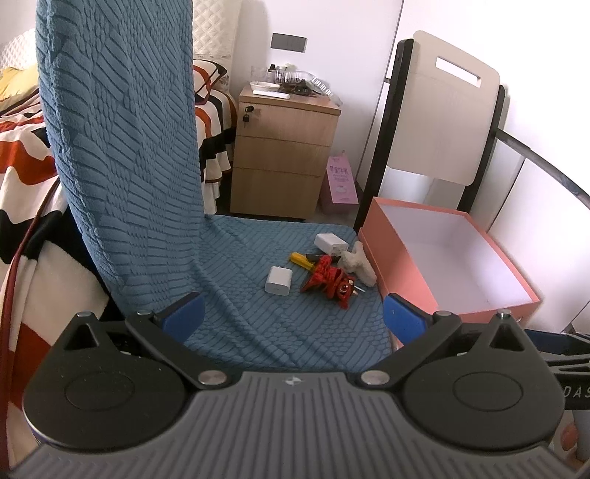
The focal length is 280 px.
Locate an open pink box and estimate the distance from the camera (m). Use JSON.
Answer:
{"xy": [405, 273], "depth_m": 0.444}

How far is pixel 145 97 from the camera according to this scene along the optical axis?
29.6cm

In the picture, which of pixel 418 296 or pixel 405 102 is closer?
pixel 418 296

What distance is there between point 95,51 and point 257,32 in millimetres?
1278

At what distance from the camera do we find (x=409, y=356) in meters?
0.068

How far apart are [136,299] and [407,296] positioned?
1.338 feet

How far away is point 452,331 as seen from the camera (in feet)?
0.257

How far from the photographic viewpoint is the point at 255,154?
111.6cm

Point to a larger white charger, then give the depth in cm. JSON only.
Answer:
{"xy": [330, 244], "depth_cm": 55.4}

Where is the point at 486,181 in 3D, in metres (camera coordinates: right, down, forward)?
(0.535, -0.139, 0.627)

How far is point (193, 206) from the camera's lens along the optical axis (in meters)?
0.540

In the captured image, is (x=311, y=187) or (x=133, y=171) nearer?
(x=133, y=171)

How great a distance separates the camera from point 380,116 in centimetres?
139.1

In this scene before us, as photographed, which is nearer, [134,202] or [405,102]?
[134,202]

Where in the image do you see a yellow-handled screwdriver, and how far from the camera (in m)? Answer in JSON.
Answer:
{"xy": [300, 258], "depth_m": 0.549}

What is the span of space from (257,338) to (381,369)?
364 mm

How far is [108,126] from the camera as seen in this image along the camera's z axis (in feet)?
0.739

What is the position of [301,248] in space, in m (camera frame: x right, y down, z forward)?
(0.014, 0.037, 0.597)

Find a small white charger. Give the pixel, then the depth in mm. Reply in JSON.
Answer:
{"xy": [277, 280], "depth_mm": 478}

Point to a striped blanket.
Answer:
(21,176)

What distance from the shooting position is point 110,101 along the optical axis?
0.217 m

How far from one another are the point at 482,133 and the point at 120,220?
0.796m

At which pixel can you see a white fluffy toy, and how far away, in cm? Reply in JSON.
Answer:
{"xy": [357, 263], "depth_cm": 53.3}
